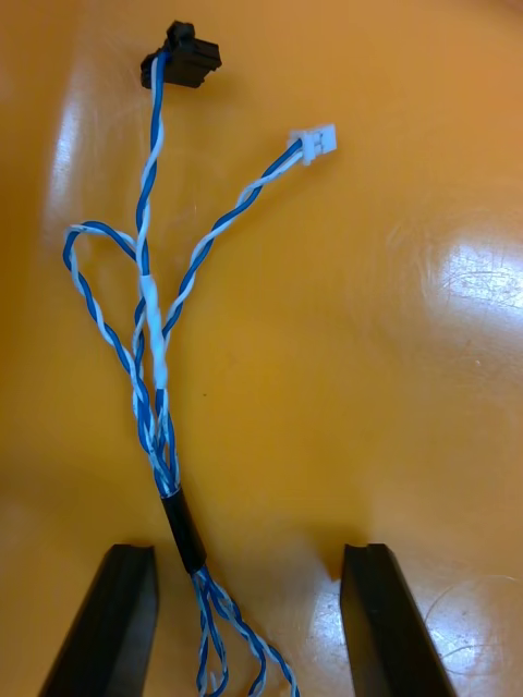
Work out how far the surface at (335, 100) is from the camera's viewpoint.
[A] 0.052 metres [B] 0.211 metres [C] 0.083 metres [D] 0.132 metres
[C]
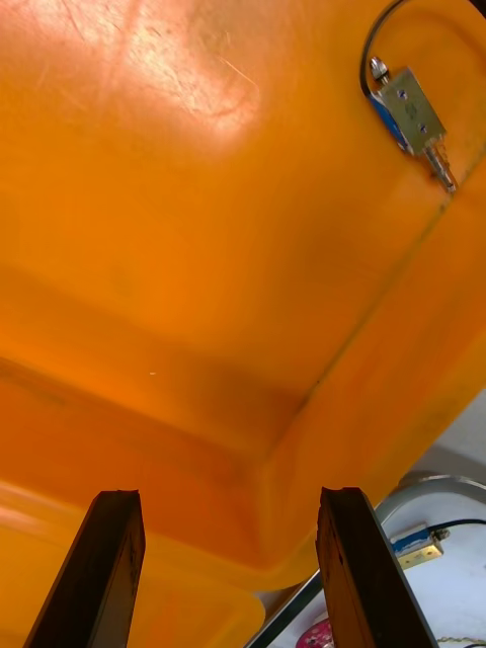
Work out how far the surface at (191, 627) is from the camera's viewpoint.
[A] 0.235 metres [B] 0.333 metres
[A]
